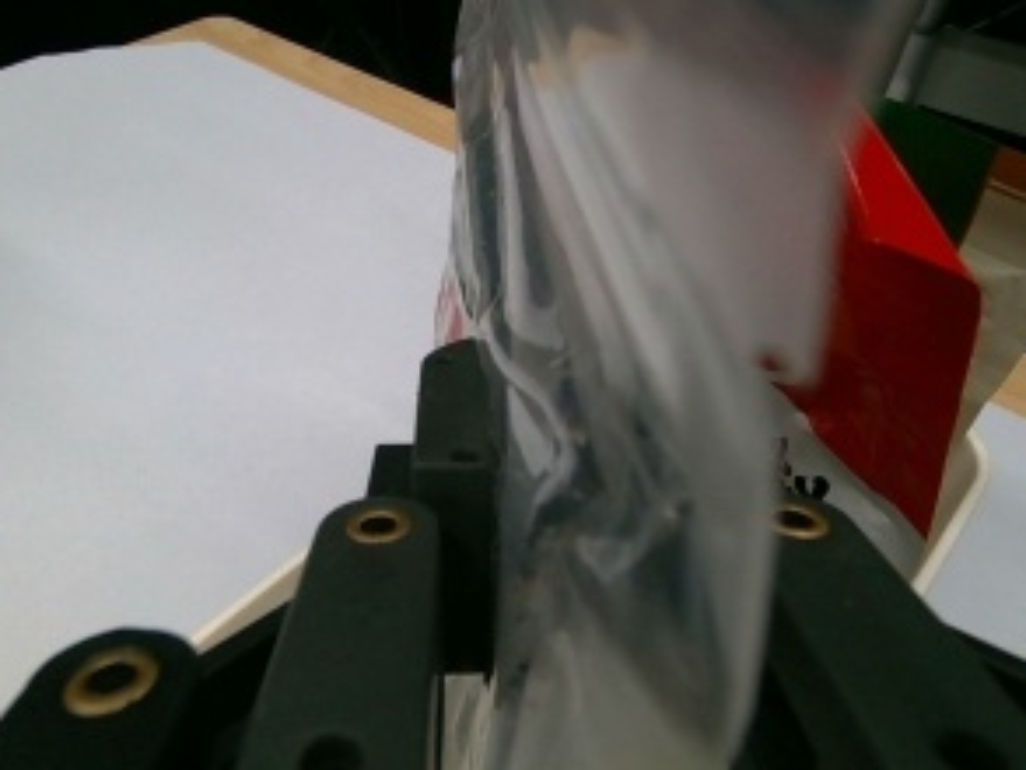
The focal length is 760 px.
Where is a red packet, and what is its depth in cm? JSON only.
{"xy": [884, 397], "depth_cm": 13.9}
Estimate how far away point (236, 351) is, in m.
0.377
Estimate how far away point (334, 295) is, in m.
0.408
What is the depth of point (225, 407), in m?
0.351
